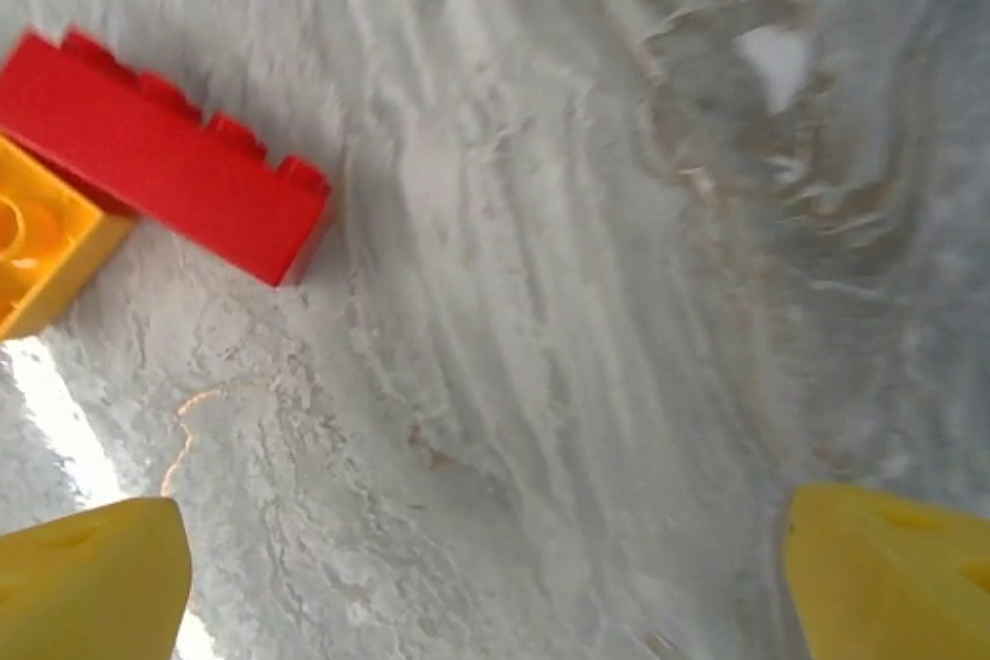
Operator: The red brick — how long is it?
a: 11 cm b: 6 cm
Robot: b
